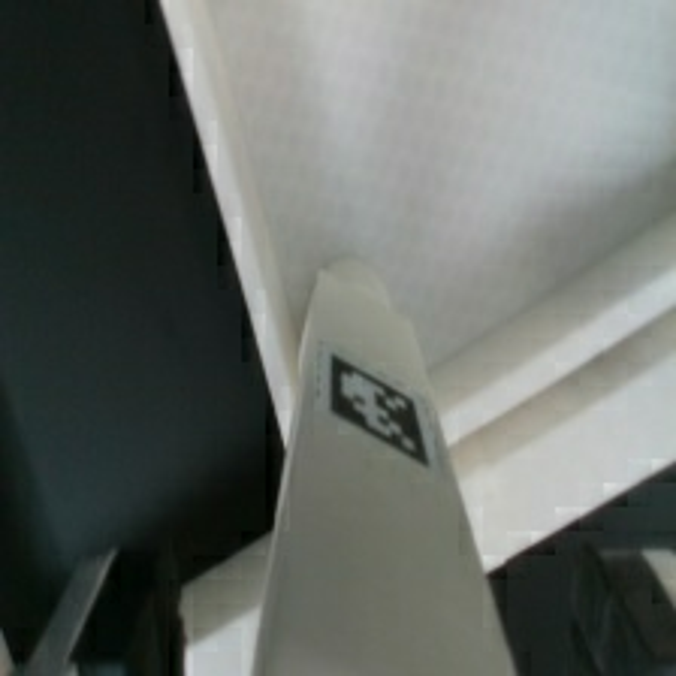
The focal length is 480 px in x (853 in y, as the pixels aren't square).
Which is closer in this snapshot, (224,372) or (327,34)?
(327,34)

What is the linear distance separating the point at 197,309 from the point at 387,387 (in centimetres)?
9.3

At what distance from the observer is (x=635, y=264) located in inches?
6.09

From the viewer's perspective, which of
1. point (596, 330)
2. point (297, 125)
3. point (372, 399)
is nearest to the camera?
point (372, 399)

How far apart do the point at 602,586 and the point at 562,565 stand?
0.125m

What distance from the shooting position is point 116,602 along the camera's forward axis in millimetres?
75

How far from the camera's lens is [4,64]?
16.5 centimetres

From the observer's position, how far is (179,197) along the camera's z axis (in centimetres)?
17.1

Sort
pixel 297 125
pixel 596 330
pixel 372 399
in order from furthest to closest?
1. pixel 297 125
2. pixel 596 330
3. pixel 372 399

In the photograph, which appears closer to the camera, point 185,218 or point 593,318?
point 593,318

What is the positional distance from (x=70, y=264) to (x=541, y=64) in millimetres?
171

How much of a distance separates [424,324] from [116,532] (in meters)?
0.130

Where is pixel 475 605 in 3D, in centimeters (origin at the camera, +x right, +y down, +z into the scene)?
(2.0, 2.3, 7.0)

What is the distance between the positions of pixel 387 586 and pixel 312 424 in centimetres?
2.8

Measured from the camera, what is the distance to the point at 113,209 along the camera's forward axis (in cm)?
17.2

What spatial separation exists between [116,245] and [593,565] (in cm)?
16.0

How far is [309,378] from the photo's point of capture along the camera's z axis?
0.103m

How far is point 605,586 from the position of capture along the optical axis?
78 millimetres

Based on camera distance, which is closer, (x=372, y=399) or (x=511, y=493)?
(x=372, y=399)

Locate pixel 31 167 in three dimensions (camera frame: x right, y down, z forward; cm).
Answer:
(-11.1, -3.3, 17.0)

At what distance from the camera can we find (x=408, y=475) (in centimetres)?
8.9

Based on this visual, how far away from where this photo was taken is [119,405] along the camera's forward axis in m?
0.183

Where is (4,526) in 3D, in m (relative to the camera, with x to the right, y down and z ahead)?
(-0.136, 0.044, 0.191)
